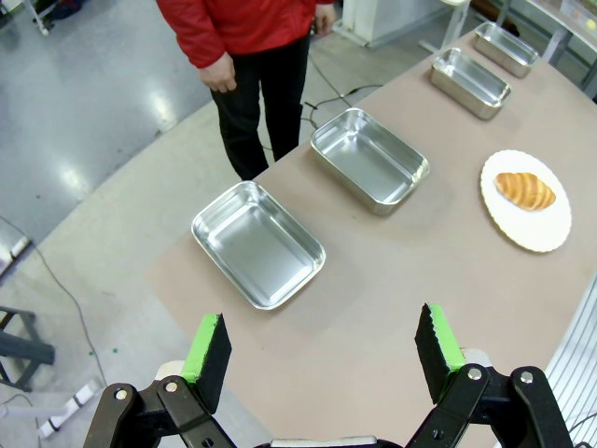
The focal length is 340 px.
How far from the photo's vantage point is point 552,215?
536 millimetres

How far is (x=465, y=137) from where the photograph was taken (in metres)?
0.62

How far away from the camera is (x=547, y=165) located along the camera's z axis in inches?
23.51

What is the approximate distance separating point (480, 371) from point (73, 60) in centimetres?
330.7

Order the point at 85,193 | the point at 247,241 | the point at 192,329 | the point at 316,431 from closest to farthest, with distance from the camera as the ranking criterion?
the point at 316,431 → the point at 192,329 → the point at 247,241 → the point at 85,193

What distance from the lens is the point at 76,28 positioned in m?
2.48

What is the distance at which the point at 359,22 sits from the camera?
1963 millimetres

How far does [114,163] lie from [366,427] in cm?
189.4

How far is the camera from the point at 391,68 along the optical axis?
1969mm

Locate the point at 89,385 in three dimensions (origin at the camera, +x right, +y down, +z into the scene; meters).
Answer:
(-0.958, 0.718, 1.221)

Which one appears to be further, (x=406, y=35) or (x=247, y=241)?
(x=406, y=35)

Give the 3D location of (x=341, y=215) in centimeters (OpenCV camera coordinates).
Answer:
(7.1, -2.3, 55.3)

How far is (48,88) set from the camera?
2.08 metres

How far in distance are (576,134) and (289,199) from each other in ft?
2.50

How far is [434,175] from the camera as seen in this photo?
58.4cm

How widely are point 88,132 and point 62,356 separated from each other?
55.11 inches

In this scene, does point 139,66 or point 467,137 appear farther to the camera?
point 139,66

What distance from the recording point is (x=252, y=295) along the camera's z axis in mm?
489

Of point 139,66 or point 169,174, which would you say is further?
point 139,66

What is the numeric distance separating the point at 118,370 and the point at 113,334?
0.17m

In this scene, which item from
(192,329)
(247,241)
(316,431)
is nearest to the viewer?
(316,431)

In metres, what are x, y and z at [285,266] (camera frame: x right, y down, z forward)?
(-0.019, 0.057, 0.517)

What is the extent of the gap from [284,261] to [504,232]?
15.50 inches
